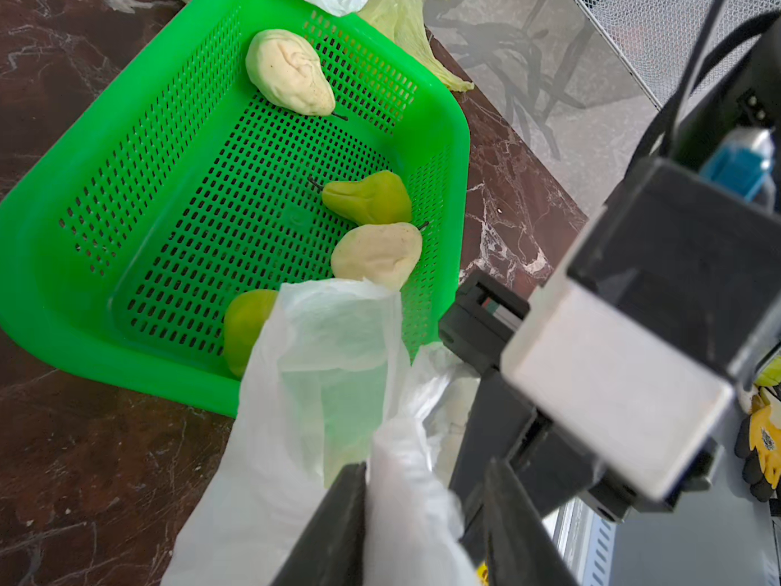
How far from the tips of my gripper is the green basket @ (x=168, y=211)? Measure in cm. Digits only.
31.6
